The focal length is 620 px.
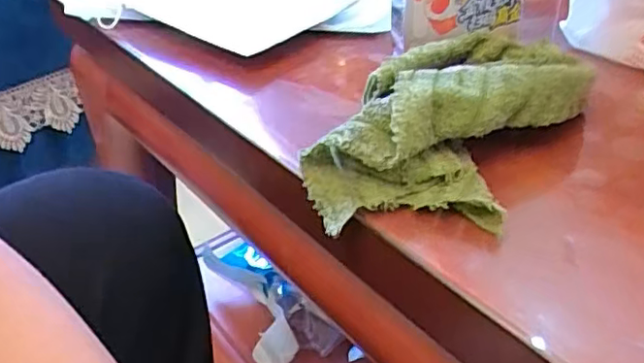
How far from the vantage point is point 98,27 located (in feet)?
1.486

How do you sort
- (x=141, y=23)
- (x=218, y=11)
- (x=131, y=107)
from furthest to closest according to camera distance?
1. (x=218, y=11)
2. (x=131, y=107)
3. (x=141, y=23)

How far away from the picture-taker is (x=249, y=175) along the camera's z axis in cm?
33.1

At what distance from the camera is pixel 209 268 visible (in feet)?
2.302

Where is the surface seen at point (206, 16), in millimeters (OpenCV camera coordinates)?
(-107, -152, 573)

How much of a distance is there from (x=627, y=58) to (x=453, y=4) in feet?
0.364

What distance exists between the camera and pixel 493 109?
0.854 ft

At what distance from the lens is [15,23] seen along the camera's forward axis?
90.2 cm

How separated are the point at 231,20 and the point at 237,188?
0.263 meters

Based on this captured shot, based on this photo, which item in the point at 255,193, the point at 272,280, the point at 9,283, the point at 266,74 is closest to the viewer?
the point at 9,283

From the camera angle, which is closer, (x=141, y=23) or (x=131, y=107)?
(x=141, y=23)

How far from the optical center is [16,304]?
0.233 m

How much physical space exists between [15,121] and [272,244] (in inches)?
30.25

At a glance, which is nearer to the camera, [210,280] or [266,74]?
[266,74]

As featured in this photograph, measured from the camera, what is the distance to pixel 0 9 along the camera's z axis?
2.901 ft

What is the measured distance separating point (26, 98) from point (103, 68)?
522 mm

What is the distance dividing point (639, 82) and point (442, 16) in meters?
0.117

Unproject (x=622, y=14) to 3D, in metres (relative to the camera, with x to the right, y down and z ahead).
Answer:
(0.164, -0.091, 0.340)

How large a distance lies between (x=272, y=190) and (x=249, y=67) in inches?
3.75

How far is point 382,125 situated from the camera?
10.14 inches

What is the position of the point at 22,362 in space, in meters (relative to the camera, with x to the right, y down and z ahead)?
(-0.108, 0.065, 0.225)

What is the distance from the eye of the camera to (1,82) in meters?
0.928

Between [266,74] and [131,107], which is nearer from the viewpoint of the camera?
[266,74]
